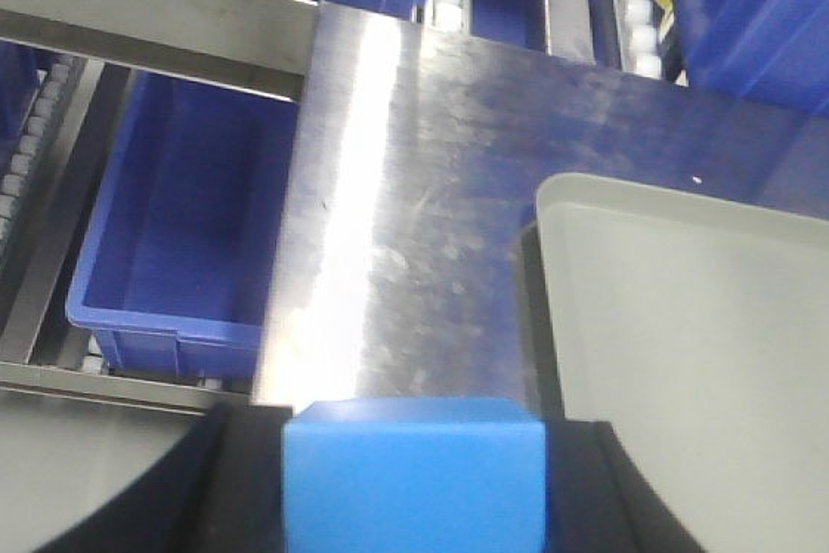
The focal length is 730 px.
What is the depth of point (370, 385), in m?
0.322
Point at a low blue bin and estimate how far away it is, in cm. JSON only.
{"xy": [175, 265], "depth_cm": 102.9}
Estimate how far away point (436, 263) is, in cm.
37.7
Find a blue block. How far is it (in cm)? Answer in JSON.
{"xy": [414, 496], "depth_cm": 9.1}
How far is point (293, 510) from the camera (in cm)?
9.2
